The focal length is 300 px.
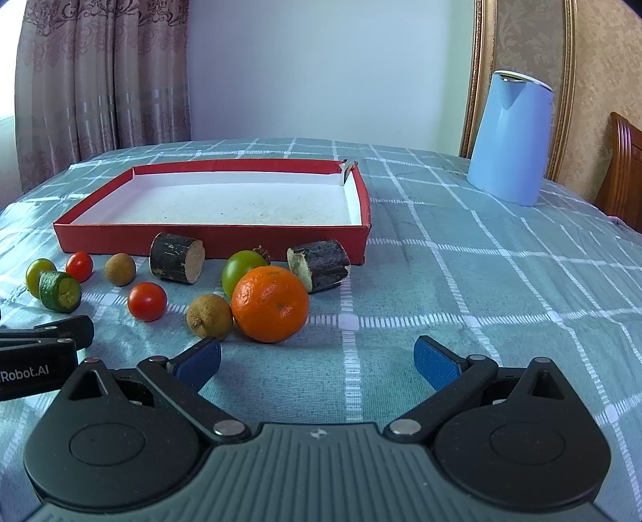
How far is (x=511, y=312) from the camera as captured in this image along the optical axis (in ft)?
0.663

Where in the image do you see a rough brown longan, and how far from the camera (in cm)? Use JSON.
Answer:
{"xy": [209, 315], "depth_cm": 15.8}

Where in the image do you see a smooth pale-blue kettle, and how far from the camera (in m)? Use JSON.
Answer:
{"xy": [510, 137], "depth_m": 0.398}

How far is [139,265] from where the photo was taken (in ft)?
0.749

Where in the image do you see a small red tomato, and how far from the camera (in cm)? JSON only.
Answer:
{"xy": [79, 266], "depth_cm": 19.6}

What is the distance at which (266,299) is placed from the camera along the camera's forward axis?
0.524 ft

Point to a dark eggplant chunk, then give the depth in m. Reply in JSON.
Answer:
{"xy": [319, 265], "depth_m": 0.200}

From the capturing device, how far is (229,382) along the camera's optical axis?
142mm

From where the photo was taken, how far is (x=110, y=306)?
18.5 cm

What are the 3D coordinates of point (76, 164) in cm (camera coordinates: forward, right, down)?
(53.3, -60.5, -26.0)

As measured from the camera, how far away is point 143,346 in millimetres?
158

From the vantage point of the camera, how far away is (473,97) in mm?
794

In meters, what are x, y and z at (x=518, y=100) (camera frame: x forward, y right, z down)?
(0.357, 0.328, -0.277)

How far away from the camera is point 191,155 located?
1.722 ft

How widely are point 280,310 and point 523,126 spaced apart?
1.621 feet

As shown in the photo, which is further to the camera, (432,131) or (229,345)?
(432,131)

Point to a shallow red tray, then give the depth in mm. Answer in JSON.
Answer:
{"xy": [209, 237], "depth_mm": 226}

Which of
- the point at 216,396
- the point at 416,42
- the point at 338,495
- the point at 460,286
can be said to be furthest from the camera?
the point at 416,42

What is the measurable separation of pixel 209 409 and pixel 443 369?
8.4 cm

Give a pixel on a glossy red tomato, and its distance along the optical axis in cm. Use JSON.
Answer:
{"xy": [147, 301], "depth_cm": 17.0}

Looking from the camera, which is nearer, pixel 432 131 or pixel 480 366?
pixel 480 366

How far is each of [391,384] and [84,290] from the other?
24.3cm

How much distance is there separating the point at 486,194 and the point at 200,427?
1.736 feet
